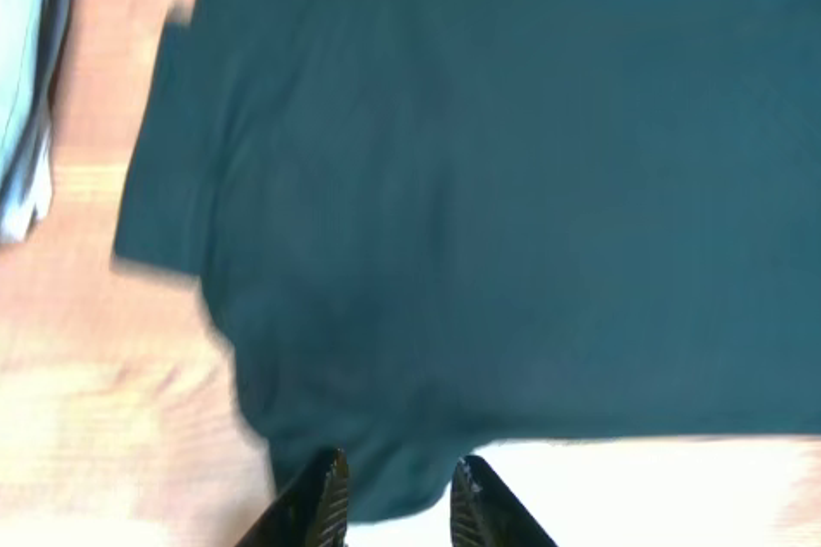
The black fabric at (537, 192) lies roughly 13.5 in from the fingertips.
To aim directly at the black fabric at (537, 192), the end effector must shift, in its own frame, down.
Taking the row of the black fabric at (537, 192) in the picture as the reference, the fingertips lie below it.
